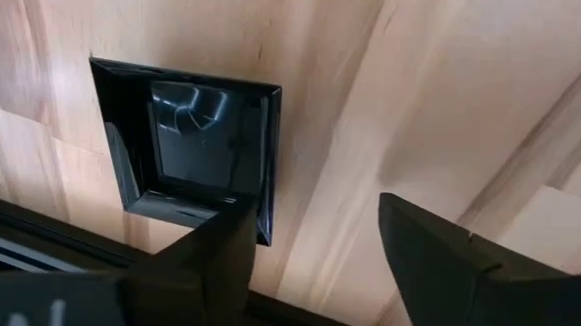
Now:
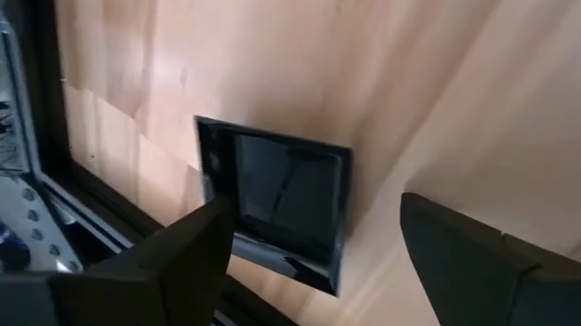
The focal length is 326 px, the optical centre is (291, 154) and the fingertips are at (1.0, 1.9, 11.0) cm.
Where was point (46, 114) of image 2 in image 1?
out of view
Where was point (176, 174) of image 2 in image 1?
[105, 173]
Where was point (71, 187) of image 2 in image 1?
out of view
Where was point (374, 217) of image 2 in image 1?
[332, 166]
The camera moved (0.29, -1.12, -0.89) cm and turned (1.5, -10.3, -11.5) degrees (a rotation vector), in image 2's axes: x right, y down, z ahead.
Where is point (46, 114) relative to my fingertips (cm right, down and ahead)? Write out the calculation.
Match in image 1: out of view, so can't triangulate
Estimated depth ~ 18.9 cm
Right of the camera ~ -14.4 cm
Down from the camera ~ -2.3 cm
Offset = (right, down, depth) - fingertips = (-14.4, -2.3, 18.9) - (1.0, 1.9, 11.0) = (-15.4, -4.2, 7.9) cm
If I closed now, would that point be between the fingertips? no
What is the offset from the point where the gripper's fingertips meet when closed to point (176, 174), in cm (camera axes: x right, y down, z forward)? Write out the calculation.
Match in image 1: (105, 173)
Lens distortion: small
Without the rotation = (105, 173) rotated by (-1.5, 10.3, 11.5) degrees = (175, 151)
Disparity in y = 151 - 174 = -23 px
Pixels from centre = 151 - 154 = -3 px
Depth = (focal length * move down - pixels from centre * move ahead) / disparity = (326 * (-1.12) - (-3) * (-0.89)) / (-23) = (-365.12 - 2.67) / (-23) = -367.79 / (-23) = 16.0 cm
Right of the camera = (x - centre x) * depth / focal length = (176 - 291) * 16.0 / 326 = -5.6 cm
Down from the camera = (y - centre y) * depth / focal length = (174 - 154) * 16.0 / 326 = 1.0 cm
Offset = (right, down, depth) - fingertips = (-5.6, 1.0, 16.0) - (1.0, 1.9, 11.0) = (-6.6, -0.9, 5.0) cm
If I closed now, would that point be between the fingertips? no
